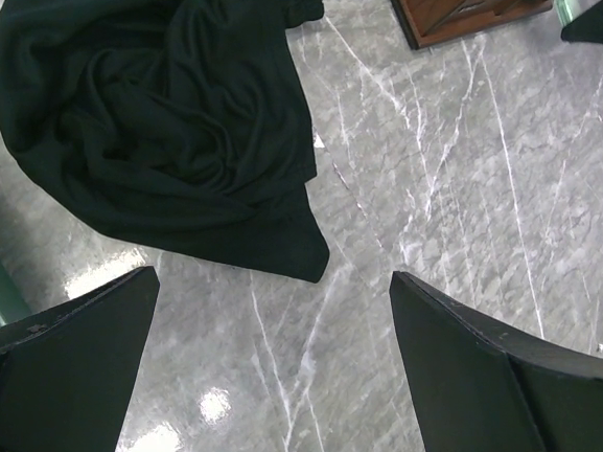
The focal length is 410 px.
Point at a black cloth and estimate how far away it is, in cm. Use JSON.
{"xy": [149, 104], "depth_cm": 26.9}
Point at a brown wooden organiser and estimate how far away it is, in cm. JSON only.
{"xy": [438, 7], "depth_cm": 35.5}
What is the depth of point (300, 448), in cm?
32.8
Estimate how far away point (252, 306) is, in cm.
32.7
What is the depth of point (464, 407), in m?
0.088
